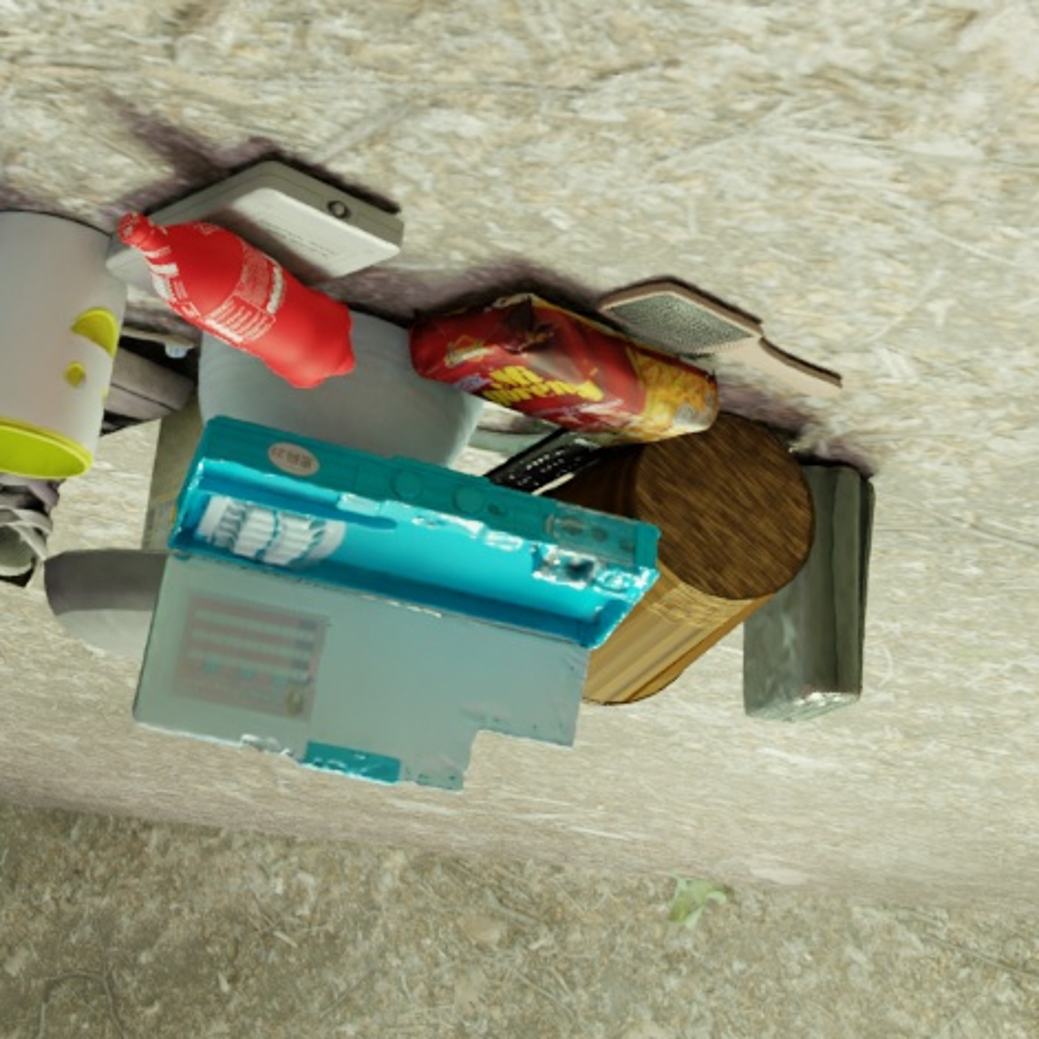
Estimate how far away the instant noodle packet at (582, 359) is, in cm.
96.5
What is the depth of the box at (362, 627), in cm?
99.9
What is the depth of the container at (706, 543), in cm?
108.5
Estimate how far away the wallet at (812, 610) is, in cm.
109.3
